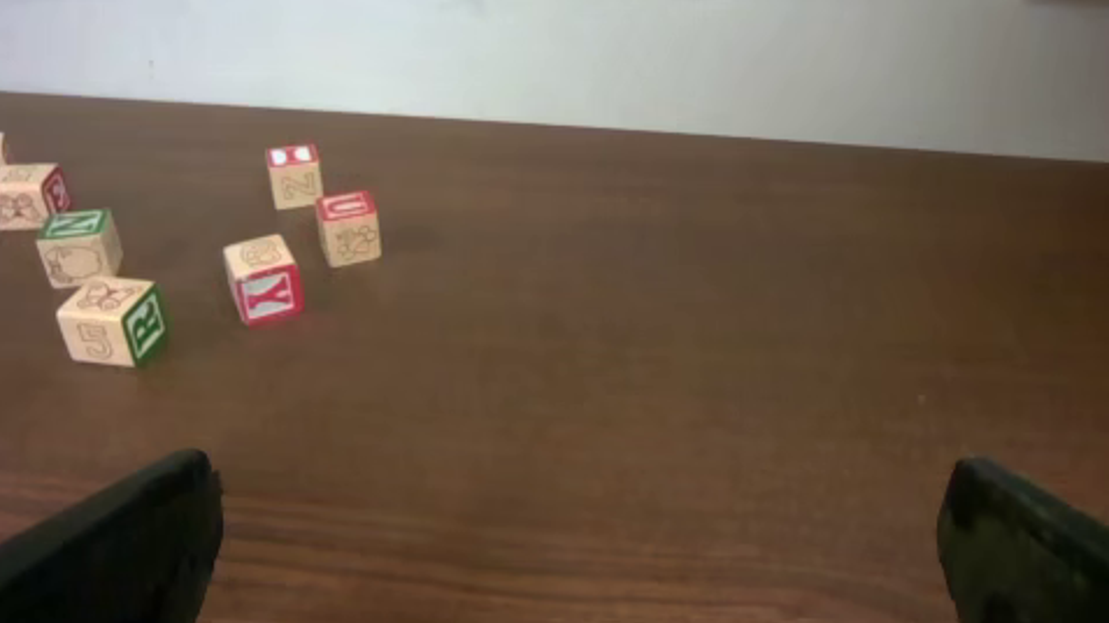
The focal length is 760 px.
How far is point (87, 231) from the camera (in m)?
0.394
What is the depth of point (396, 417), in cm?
33.3
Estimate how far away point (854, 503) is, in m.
0.306
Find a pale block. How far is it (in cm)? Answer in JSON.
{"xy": [110, 314], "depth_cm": 33.5}
